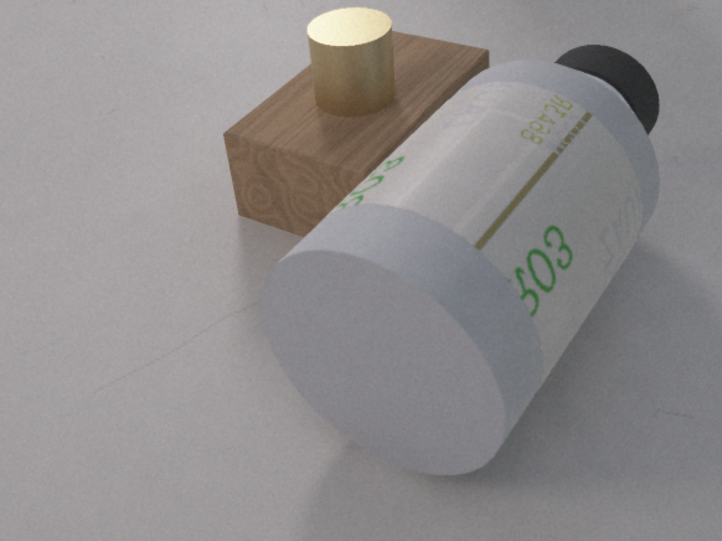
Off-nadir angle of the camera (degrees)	50
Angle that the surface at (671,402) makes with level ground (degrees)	0
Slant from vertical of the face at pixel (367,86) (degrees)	0
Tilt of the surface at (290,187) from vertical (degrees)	0
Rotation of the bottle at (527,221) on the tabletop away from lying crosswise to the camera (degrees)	57
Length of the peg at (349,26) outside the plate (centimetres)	2
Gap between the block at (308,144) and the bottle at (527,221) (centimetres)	1
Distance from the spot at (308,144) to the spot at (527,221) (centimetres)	8
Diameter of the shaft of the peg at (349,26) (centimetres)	2
